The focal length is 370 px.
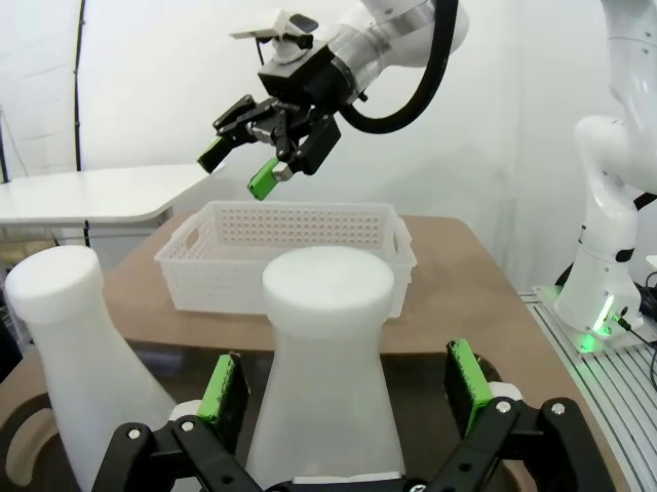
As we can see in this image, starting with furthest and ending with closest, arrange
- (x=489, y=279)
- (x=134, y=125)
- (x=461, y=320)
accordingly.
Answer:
(x=134, y=125) → (x=489, y=279) → (x=461, y=320)

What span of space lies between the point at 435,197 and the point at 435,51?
1.133m

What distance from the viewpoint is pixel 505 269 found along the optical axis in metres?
1.503

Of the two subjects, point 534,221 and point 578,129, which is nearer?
point 578,129

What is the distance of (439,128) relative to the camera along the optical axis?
1285 millimetres

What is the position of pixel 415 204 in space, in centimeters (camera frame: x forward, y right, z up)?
(140.9, 33.5, 17.6)

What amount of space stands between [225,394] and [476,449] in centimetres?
7.8

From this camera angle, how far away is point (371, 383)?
5.28 inches

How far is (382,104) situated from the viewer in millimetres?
1228

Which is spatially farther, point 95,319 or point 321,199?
point 321,199

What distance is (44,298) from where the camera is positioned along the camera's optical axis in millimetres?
125

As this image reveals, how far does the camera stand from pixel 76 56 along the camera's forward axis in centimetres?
121.5

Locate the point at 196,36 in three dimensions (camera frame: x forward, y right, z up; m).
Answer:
(1.175, -0.493, 0.800)

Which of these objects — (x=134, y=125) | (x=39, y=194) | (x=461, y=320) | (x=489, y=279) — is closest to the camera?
(x=461, y=320)

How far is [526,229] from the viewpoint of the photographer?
4.670ft

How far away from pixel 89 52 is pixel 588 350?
6.413 feet

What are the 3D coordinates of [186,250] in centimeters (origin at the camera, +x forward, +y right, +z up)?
(47.6, -19.1, -0.1)

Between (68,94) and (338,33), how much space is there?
1.684 meters

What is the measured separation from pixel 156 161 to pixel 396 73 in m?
0.990

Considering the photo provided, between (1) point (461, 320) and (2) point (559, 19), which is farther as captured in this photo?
(2) point (559, 19)

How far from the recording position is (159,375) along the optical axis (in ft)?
1.021

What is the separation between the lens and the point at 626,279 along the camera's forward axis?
55.9cm

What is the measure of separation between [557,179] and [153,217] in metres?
1.469
